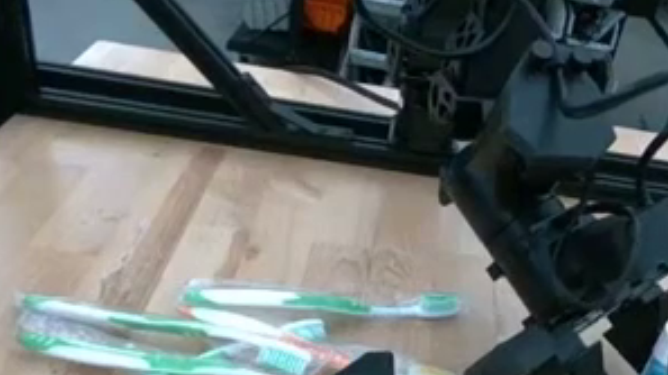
When you look at this picture and think about how far things are from the camera, which would you say is nearer, the spot at pixel (x=23, y=43) or the toothbrushes at pixel (x=208, y=367)?
The toothbrushes at pixel (x=208, y=367)
Order the spot at pixel (x=498, y=302) and the spot at pixel (x=651, y=268) by distance to the camera: which is closest?
The spot at pixel (x=651, y=268)
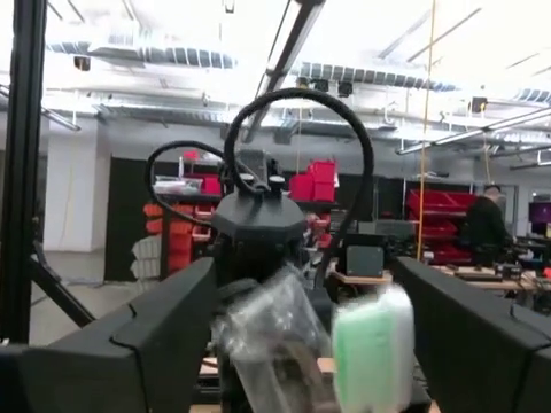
When you look at this picture and think about how far things are from the camera, which would you say is nearer, the spot at pixel (x=389, y=59) or the spot at pixel (x=534, y=213)?
The spot at pixel (x=389, y=59)
Order the spot at pixel (x=408, y=45) and the spot at pixel (x=375, y=250) by distance to the camera: which is closest?
The spot at pixel (x=375, y=250)
